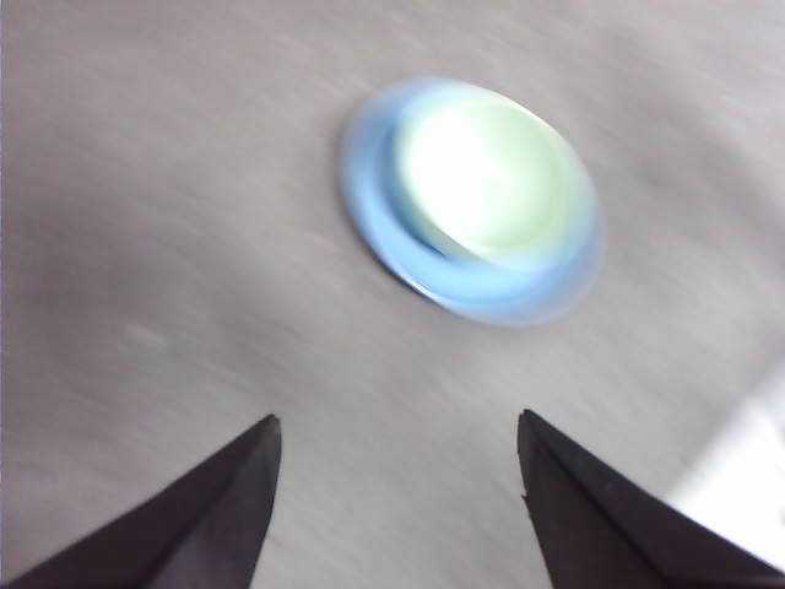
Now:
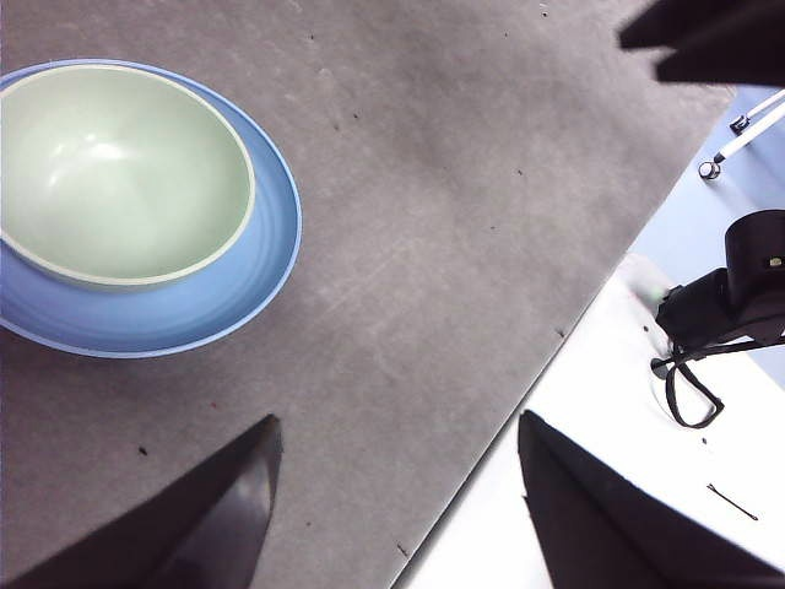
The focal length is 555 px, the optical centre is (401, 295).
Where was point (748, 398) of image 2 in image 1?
out of view
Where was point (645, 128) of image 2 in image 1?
out of view
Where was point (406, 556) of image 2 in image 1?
out of view
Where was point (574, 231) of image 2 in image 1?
[734, 362]
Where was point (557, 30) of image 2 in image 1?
[743, 128]
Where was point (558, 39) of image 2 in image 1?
[743, 140]
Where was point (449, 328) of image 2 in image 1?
hidden
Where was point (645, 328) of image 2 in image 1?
out of view
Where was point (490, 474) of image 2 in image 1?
out of view
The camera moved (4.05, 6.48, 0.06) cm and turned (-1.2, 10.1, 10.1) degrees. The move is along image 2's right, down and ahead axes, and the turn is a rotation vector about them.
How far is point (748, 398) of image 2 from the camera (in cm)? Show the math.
Same point in image 1: out of view, so can't triangulate
Estimated depth ≈ 53.7 cm
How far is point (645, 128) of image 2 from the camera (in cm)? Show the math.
Same point in image 1: out of view, so can't triangulate
Estimated depth ≈ 66.2 cm
